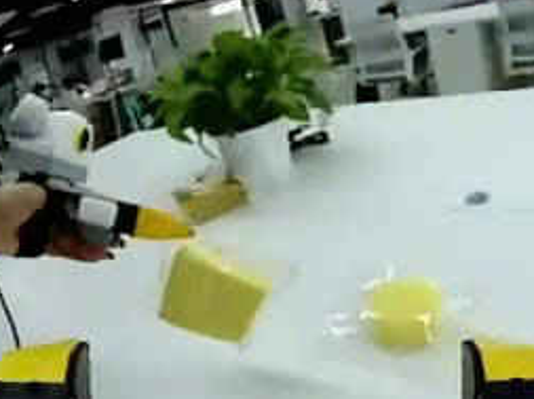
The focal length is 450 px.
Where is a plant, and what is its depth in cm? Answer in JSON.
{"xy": [245, 83], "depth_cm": 81.2}
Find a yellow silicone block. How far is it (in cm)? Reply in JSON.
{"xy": [214, 296], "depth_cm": 36.4}
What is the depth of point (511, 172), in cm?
65.9
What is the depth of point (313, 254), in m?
0.61
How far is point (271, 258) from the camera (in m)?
0.64
